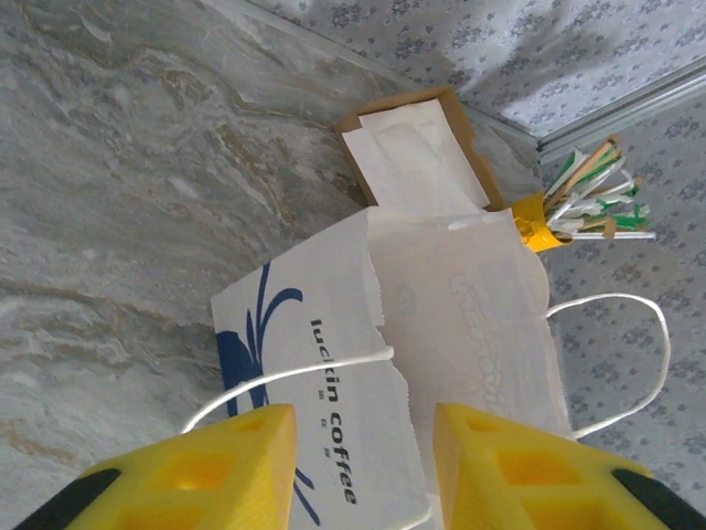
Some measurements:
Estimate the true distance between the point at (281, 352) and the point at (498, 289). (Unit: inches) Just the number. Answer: 6.1
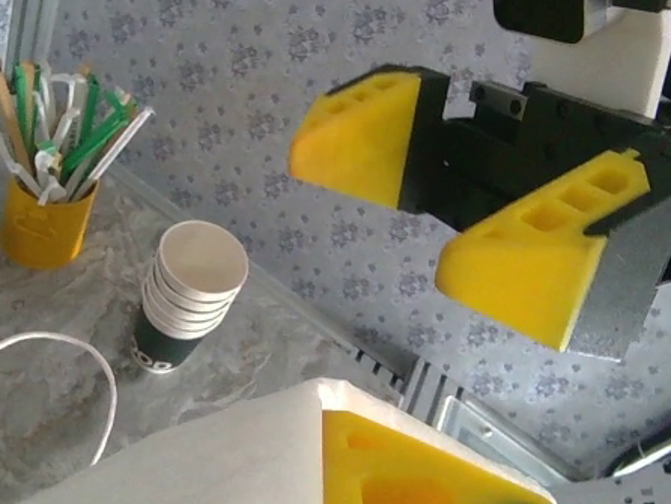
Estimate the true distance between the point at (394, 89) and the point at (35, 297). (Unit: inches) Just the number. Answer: 21.9
